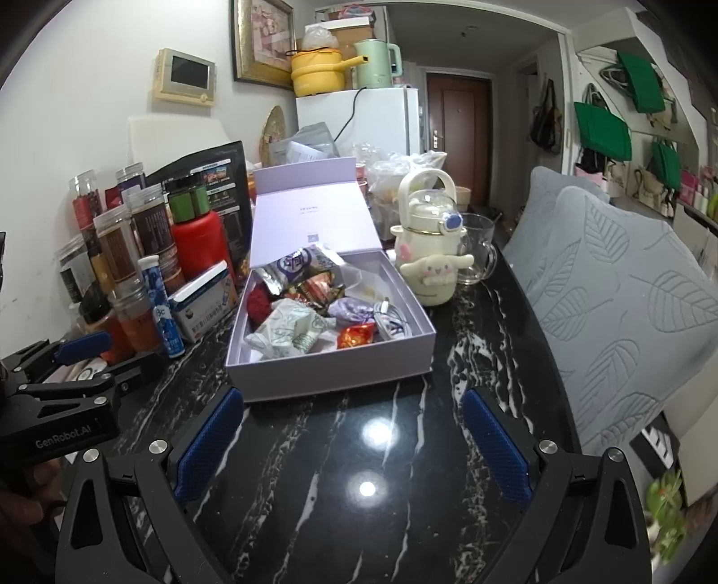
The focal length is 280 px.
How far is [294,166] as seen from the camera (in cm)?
52.6

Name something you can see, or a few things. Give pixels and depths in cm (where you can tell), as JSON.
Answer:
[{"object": "white cable", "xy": [391, 319]}, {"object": "lilac box", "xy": [328, 375], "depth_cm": 28.2}, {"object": "plush toy", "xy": [431, 269], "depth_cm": 34.6}, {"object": "red-orange pouch", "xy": [357, 336], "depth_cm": 32.1}, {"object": "grey leaf-pattern cushion", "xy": [628, 288]}, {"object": "lilac fabric pouch", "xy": [355, 310], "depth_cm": 36.0}]

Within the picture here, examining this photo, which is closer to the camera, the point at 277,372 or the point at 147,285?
the point at 277,372

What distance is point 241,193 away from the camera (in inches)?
19.57

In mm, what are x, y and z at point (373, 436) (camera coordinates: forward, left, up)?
(247, -19, -125)

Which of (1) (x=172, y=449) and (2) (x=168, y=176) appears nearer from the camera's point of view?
(1) (x=172, y=449)

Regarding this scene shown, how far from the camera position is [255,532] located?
0.17 m

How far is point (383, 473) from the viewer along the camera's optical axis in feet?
0.70

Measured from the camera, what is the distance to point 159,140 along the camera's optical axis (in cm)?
44.3

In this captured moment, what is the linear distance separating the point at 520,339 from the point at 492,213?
3524 millimetres

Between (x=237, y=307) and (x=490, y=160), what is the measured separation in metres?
3.95

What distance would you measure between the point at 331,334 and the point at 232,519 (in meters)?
0.26

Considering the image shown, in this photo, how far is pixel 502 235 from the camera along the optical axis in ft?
8.51

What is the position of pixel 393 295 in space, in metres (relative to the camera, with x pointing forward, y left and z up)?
(0.411, -0.060, 0.017)

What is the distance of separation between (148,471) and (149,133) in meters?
0.70

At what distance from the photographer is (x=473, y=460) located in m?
0.21

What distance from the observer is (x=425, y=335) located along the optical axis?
10.91 inches

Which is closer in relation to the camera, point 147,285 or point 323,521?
point 323,521
